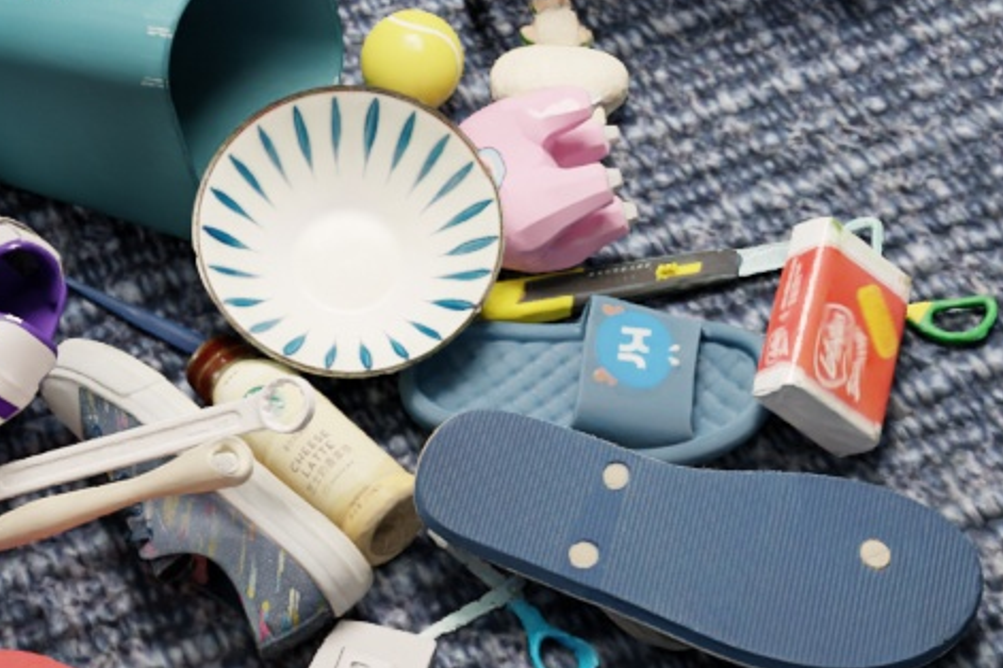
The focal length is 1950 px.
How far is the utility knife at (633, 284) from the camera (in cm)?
115.8
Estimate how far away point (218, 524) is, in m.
1.02
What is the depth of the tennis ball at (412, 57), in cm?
124.5
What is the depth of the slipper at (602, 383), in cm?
109.5
